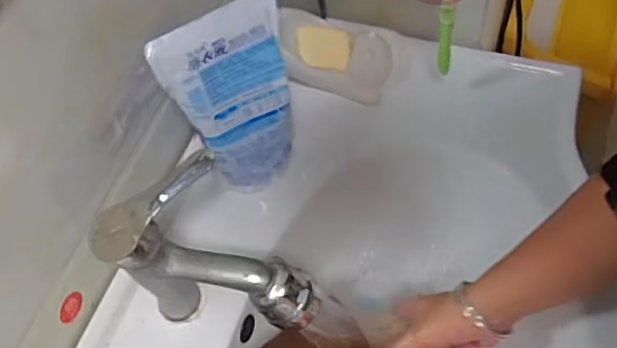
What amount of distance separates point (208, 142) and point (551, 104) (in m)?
0.40

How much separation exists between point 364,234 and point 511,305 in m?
0.23

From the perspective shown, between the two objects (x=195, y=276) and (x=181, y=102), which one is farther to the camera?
(x=181, y=102)

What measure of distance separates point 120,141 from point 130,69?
0.223ft

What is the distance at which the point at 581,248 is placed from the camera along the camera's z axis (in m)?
0.47

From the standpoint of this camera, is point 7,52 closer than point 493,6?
Yes

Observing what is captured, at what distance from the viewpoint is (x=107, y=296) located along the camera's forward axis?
0.60 metres

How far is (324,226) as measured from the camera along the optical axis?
716 mm

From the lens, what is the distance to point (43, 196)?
1.606ft

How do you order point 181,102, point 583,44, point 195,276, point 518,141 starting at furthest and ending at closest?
point 583,44 → point 518,141 → point 181,102 → point 195,276

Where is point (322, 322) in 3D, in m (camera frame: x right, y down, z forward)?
(0.013, 0.135, 0.552)

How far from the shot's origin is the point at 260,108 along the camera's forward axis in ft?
1.95

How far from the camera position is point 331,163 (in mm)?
694

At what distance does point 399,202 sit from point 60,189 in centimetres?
37.3

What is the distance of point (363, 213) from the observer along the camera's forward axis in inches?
28.04

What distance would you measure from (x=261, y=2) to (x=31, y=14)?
0.21 meters

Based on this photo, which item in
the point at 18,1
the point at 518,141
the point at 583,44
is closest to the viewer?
the point at 18,1

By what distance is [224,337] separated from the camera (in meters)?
0.59

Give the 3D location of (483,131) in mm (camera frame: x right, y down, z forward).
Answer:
(203, -49, 692)

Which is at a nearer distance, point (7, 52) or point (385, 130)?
point (7, 52)

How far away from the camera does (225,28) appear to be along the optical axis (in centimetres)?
54.5

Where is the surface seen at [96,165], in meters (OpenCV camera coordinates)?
(-0.189, -0.008, 0.536)

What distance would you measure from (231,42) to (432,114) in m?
0.29
